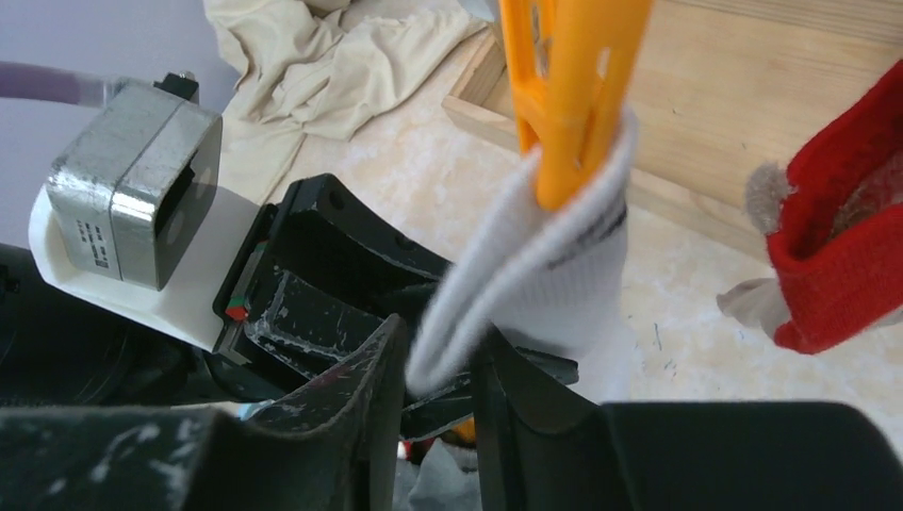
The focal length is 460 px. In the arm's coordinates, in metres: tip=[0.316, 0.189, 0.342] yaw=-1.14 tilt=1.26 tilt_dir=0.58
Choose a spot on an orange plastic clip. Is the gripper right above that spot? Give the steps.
Orange plastic clip: pixel (569, 100)
Spot straight below the gripper: (587, 393)
Error right in the image ≈ 0.054 m (measured in the arm's xy plane; from this camera angle, the point appears left of the landing spot)
Error up in the image ≈ 0.027 m
Image right, in the arm's axes = (cos(yaw), sin(yaw)) = (cos(-1.14), sin(-1.14)) = (0.418, -0.909)
Image up, in the arm's axes = (-sin(yaw), cos(yaw)) = (0.909, 0.418)
Move = error right · image right + error up · image up = 0.054 · (0.418, -0.909) + 0.027 · (0.909, 0.418) = (0.047, -0.038) m
New position = tip + move = (0.316, 0.189) + (0.047, -0.038) = (0.363, 0.151) m
Length of the move = √(0.047² + (-0.038)²) = 0.060 m
Lined up (within 0.02 m)? 0.060 ≥ 0.02, so no
